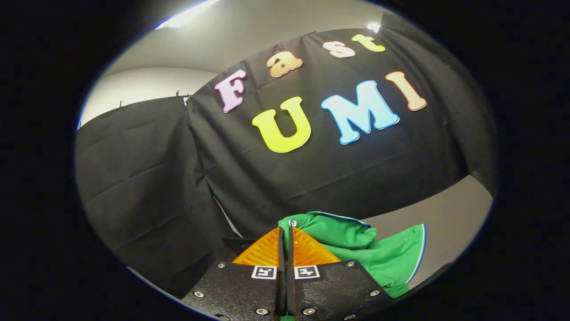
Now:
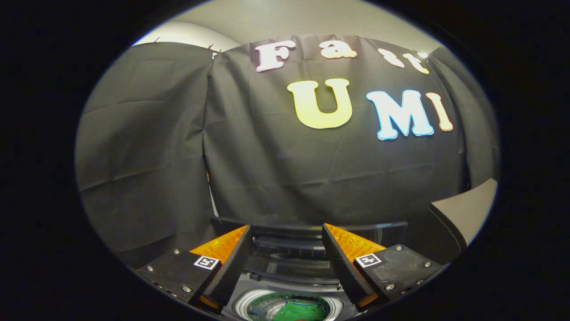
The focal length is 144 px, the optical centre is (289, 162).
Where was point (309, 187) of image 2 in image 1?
[295, 200]
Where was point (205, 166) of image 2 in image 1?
[217, 200]
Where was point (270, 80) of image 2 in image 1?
[238, 118]
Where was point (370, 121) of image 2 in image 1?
[330, 129]
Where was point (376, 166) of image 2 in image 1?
[346, 170]
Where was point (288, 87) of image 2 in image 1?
[253, 122]
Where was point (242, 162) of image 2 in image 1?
[241, 192]
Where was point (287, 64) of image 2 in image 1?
[246, 98]
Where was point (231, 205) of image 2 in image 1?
[244, 223]
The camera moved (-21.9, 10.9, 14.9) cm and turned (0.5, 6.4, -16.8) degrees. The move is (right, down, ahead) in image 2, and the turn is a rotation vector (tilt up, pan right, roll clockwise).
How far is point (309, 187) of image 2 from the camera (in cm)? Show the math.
Same point in image 1: (295, 200)
Lens distortion: too large to triangulate
Estimated depth ≈ 64.8 cm
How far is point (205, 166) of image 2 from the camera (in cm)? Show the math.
Same point in image 1: (217, 200)
Lens distortion: too large to triangulate
Estimated depth ≈ 63.3 cm
